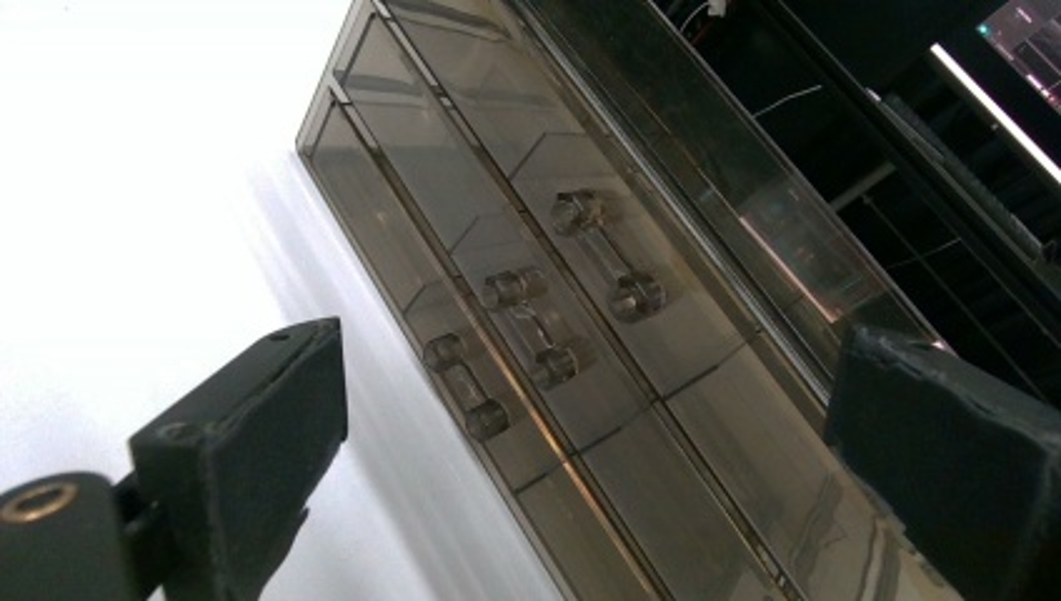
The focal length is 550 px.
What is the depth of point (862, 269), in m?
0.208
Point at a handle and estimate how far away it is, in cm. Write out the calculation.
Pixel: (634, 294)
Opposite edges: (562, 194), (648, 315)
Size in pixels = sqrt((648 - 562)**2 + (315 - 194)**2) = 148 px
Physical size ~ 3.5 cm
Depth = focal length * physical size / size in pixels = 550 * 3.5 / 148 = 13.0 cm
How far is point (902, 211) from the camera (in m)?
1.064
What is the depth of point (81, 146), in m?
0.161
